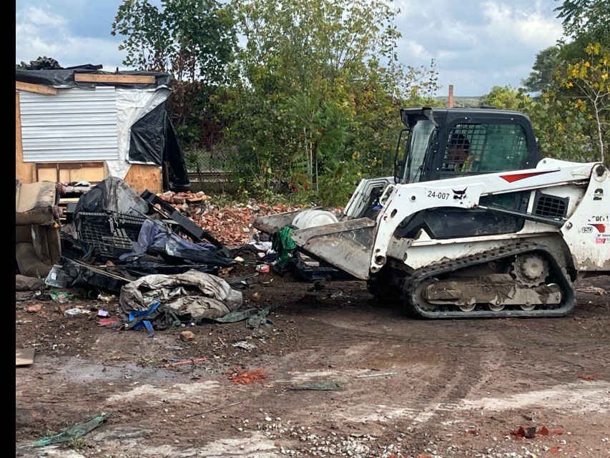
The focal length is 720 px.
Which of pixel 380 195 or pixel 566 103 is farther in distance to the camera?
pixel 566 103

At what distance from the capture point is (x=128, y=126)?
16039mm

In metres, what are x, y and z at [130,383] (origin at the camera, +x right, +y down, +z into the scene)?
(-1.47, 1.30, 6.13)

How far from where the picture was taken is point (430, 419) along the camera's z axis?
204 inches

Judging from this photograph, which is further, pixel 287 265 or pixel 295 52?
pixel 295 52

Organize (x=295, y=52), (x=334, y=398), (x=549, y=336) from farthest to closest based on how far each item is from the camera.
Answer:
(x=295, y=52) > (x=549, y=336) > (x=334, y=398)

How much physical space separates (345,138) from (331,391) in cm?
1164

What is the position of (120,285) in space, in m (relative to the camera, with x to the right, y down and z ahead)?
(-2.36, 0.73, 9.31)

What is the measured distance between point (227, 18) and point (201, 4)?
35.0 inches

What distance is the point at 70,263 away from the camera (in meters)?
9.65

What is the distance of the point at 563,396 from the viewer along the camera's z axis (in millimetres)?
5735

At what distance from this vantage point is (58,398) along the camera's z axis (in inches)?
226

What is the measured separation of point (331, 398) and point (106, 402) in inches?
68.6

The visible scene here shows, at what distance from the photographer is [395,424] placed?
5081mm

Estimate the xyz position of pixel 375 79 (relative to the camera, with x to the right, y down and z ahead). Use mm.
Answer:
(1957, -4163, 20182)

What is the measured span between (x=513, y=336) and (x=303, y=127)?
33.3ft

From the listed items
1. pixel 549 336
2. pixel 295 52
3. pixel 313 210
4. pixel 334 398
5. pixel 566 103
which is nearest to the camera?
pixel 334 398

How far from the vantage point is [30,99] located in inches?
615

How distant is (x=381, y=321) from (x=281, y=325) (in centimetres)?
120

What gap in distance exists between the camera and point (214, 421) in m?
5.18

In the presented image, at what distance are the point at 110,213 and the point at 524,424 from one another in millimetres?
7487

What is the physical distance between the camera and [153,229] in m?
10.8

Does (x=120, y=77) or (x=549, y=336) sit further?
(x=120, y=77)
